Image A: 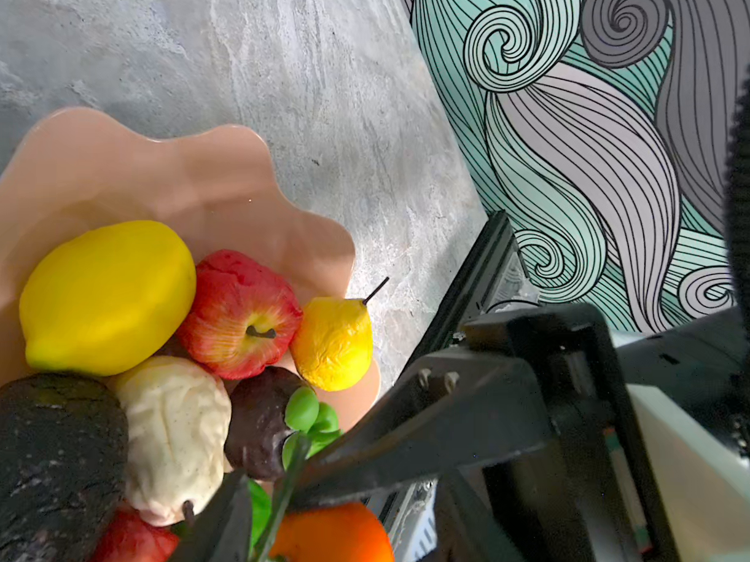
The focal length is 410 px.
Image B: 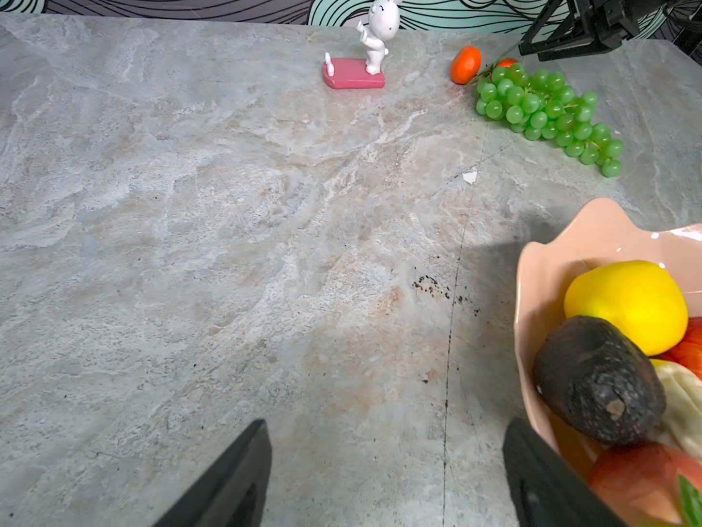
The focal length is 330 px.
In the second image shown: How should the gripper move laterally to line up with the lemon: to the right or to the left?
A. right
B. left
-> A
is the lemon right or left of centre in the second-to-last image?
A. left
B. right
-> A
